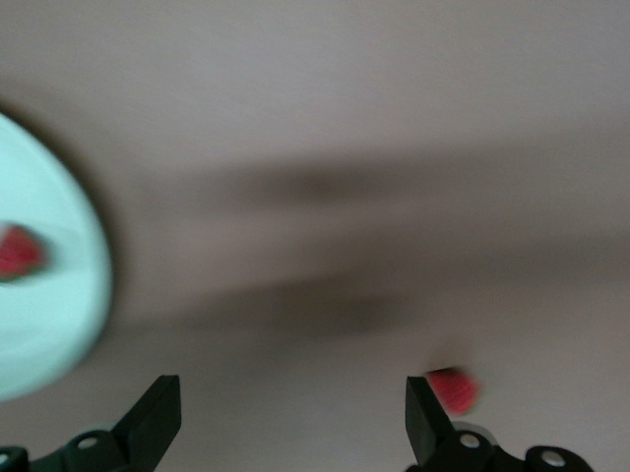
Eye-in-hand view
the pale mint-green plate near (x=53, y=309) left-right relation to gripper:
Left.
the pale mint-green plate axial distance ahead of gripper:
8.0 cm.
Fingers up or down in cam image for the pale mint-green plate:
Up.
